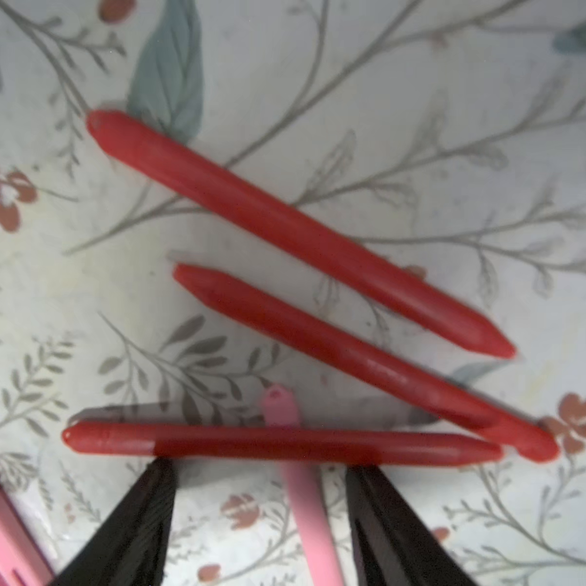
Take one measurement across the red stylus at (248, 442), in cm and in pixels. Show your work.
Real size ≈ 12.4 cm
Endpoints: (62, 436), (502, 452)
Apparent size = √((502 - 62)² + (452 - 436)²) = 440 px
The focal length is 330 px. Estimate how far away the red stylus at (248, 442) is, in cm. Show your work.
Distance from the camera = focal length × real size / apparent size = 330 × 12.4 / 440 = 9.3 cm
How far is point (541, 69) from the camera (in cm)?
7.2
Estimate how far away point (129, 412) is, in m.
0.091
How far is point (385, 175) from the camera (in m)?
0.077
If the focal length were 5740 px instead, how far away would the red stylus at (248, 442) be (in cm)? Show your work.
Distance from the camera = focal length × real size / apparent size = 5740 × 12.4 / 440 = 161.8 cm
